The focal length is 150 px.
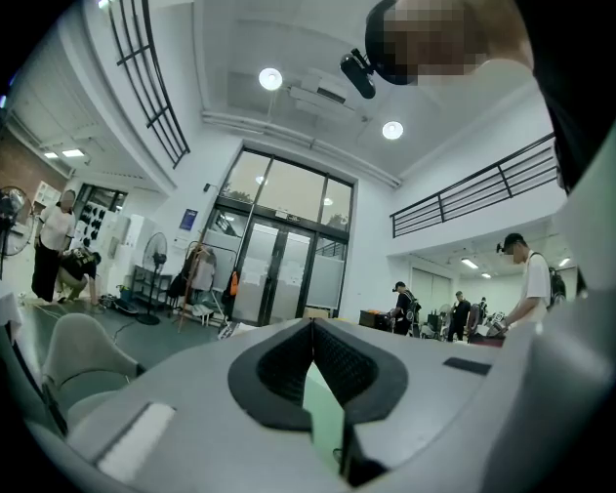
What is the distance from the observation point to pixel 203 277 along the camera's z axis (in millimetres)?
2192

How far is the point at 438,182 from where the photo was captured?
258.0cm

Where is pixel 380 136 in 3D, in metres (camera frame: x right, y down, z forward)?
(1.909, -2.931, 3.136)

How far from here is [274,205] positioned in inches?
127.71

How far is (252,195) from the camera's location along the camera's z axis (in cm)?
313.8

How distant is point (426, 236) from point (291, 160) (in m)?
3.713

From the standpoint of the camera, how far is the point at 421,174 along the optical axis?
121.84 inches

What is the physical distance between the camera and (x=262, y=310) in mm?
2721

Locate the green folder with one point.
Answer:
(325, 418)

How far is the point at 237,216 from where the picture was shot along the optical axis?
9.692 ft

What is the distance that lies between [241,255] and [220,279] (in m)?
0.635

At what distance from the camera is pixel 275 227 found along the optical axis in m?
3.113

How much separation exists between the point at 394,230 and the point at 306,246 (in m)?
2.387

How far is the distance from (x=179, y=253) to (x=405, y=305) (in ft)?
13.356

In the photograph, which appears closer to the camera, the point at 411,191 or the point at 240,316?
the point at 240,316

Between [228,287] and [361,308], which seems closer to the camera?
[228,287]

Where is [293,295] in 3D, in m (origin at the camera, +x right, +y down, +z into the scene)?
(-0.305, 1.021, 2.978)
